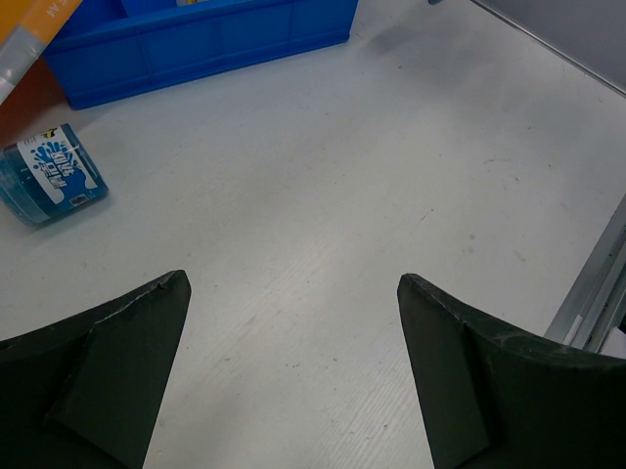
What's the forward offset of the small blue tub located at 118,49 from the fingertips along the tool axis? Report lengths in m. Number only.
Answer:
0.278
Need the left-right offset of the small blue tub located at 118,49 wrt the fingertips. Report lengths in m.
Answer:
left 0.171
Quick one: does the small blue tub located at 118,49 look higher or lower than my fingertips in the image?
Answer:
higher
